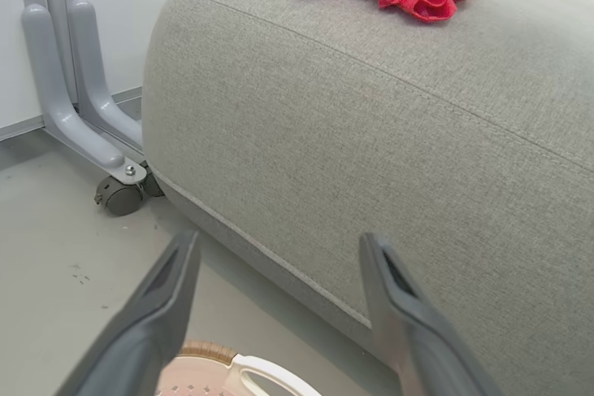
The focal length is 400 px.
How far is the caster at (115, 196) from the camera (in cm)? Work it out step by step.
Physical size: about 6.4 cm
Endpoints: (96, 190), (140, 205)
Apparent size = sqrt((140 - 96)^2 + (205 - 190)^2) = 46 px
Distance from the camera = focal length * physical size / apparent size = 400 * 6.4 / 46 = 55.7 cm
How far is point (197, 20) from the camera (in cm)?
37.9
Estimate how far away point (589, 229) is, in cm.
25.3
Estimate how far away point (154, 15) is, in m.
0.679
